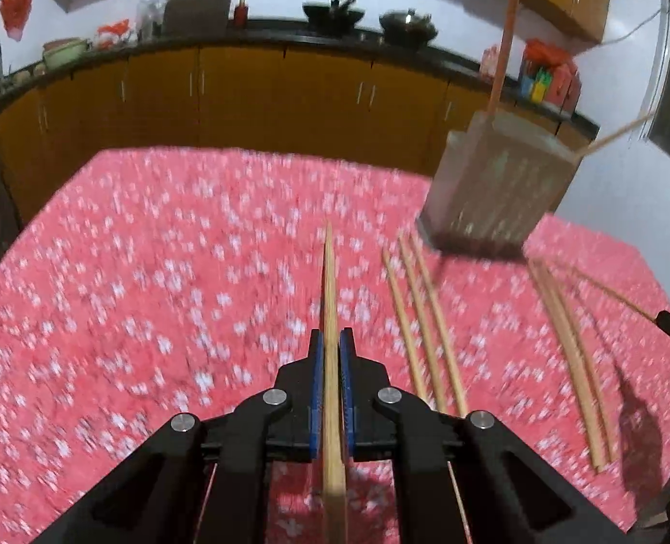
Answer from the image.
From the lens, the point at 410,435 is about 6.1 cm away.
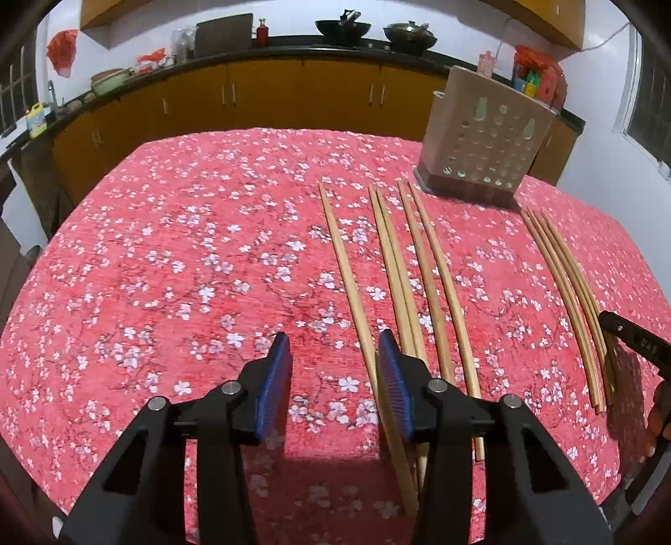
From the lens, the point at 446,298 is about 17.1 cm away.
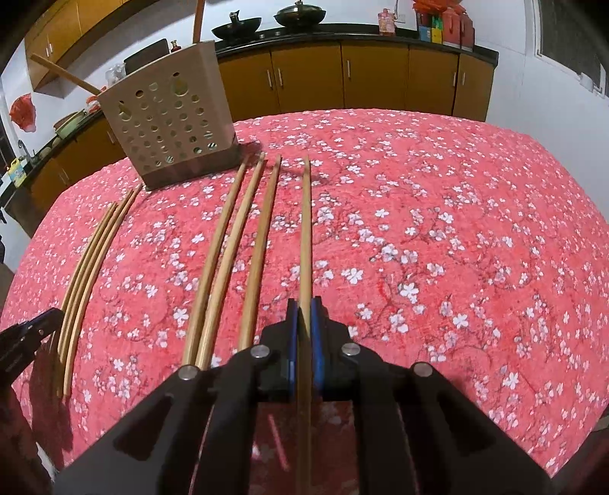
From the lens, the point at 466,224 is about 15.6 cm away.
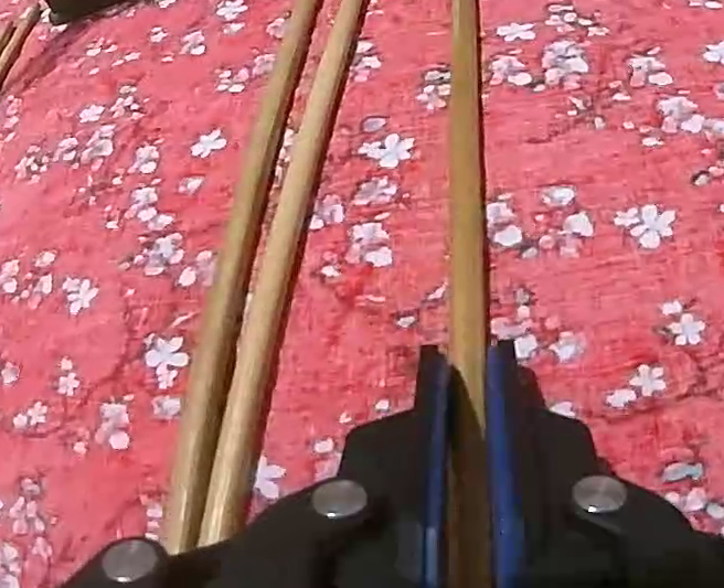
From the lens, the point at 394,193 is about 16.2 cm away.
